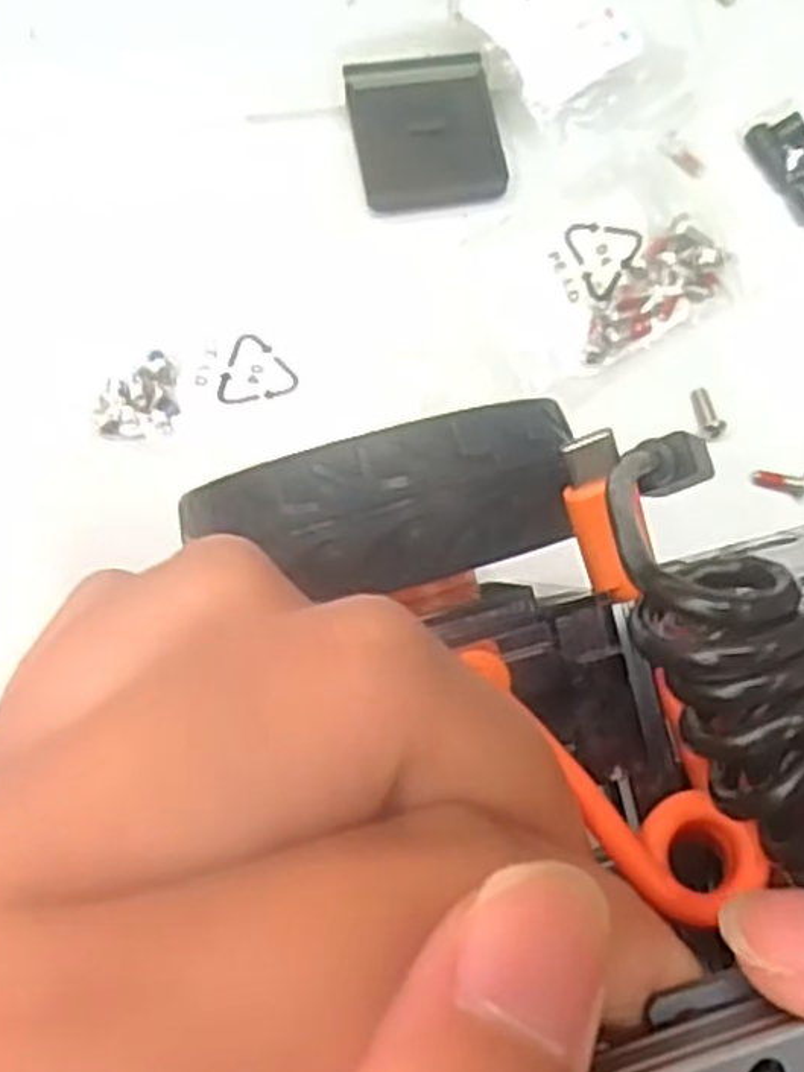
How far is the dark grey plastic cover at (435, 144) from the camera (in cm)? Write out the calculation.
Endpoints: (413, 58), (434, 211)
True size ~ 4.1 cm
Apparent size = sqrt((434 - 413)**2 + (211 - 58)**2) = 154 px
Focal length ~ 1020 px
Distance = focal length * true size / apparent size = 1020 * 4.1 / 154 = 27.2 cm
